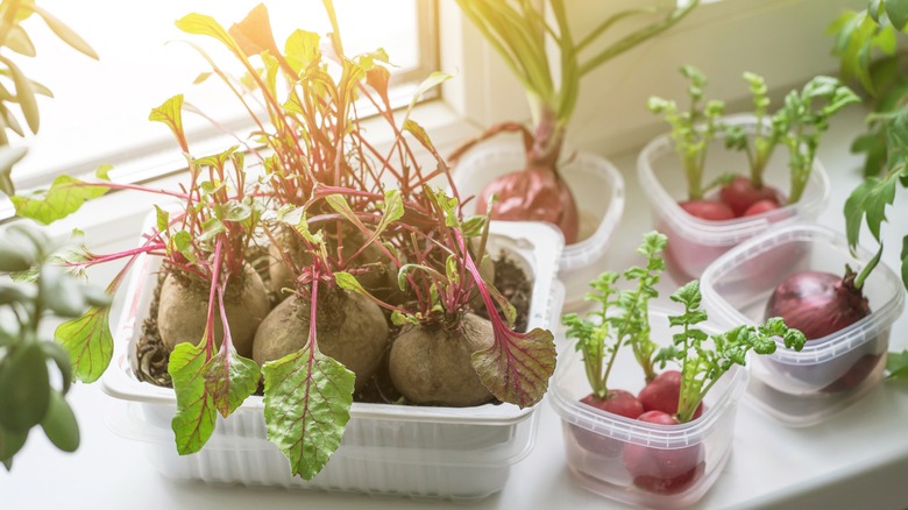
The distance from the camera to the square plastic container near (370, 429) is 973mm.
From the camera's viewpoint, the farther of the spot at (508, 32) and the spot at (120, 385) is the spot at (508, 32).
Along the camera's viewing axis, the red onion near (817, 303) is 1057mm out.
The camera is separated from the spot at (773, 420) by 1080mm.
The z-distance from the camera to the spot at (175, 83) is 1162mm.
